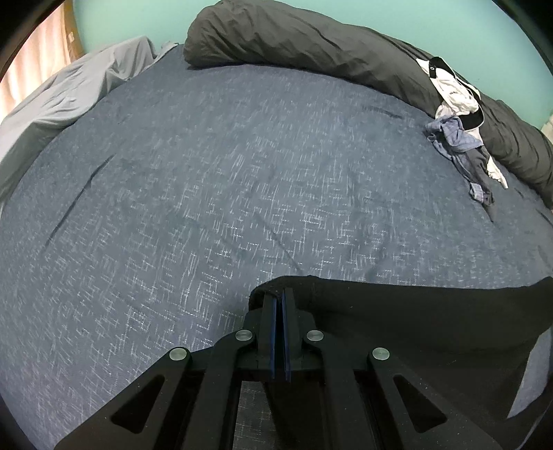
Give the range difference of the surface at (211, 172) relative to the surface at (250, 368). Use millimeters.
About 171 mm.
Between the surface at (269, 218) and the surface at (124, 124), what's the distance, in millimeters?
About 358 mm.
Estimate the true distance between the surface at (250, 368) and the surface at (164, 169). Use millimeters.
About 252 mm.
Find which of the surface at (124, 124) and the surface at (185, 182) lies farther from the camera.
The surface at (124, 124).
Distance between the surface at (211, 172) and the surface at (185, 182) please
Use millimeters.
About 32 mm.
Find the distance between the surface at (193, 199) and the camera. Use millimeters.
About 211 mm.
